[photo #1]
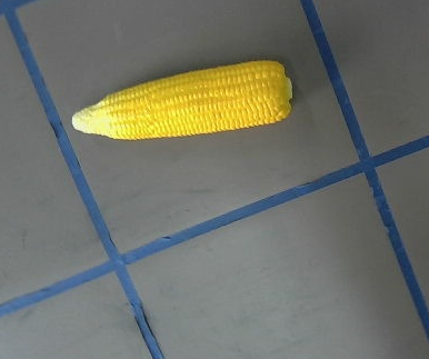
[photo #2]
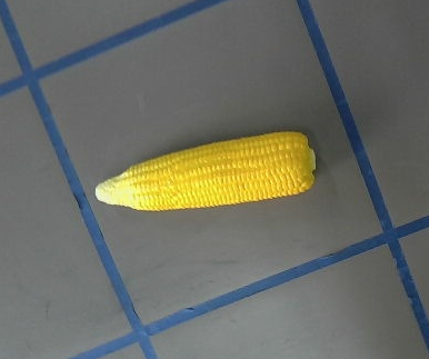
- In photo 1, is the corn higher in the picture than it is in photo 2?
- yes
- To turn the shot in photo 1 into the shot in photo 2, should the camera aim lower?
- no
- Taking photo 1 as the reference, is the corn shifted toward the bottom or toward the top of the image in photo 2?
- toward the bottom
